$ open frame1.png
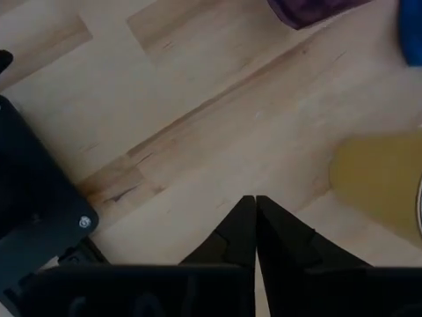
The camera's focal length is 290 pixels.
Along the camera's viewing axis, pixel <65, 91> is 242 millimeters out.
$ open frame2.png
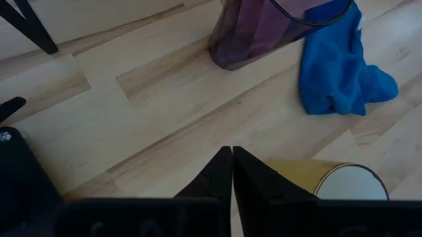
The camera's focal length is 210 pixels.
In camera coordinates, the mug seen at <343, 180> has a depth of 197 millimeters.
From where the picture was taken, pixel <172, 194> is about 266 millimeters away.
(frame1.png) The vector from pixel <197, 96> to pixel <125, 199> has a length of 112 millimeters.
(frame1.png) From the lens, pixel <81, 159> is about 249 millimeters away.
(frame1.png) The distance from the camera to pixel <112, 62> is 244 millimeters.
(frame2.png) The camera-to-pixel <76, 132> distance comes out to 241 millimeters.
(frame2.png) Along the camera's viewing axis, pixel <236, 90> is 300 millimeters out.
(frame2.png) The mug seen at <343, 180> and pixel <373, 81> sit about 227 millimeters from each other.
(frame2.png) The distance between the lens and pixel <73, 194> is 236 millimeters.
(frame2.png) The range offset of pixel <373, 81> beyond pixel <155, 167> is 73 millimeters.
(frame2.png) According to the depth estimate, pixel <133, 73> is 263 millimeters from the camera.
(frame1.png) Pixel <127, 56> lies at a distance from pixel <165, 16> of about 47 millimeters.
